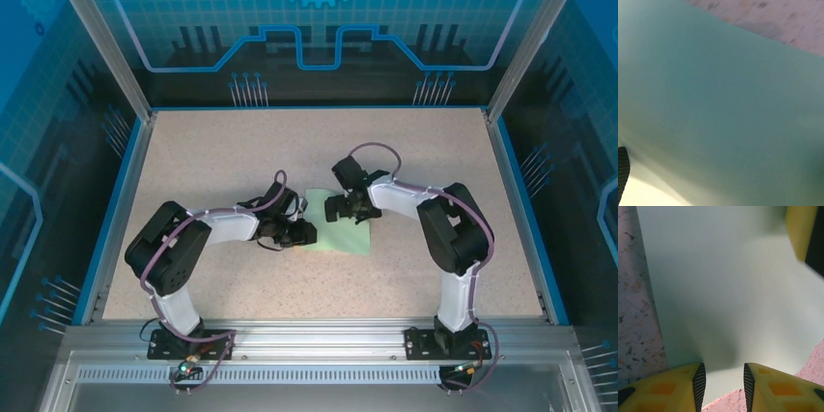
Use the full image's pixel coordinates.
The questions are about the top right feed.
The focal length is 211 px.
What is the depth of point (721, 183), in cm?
10.1
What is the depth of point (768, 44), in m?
0.088
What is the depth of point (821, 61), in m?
0.088
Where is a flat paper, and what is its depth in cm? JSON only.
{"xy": [715, 109], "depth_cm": 9.4}
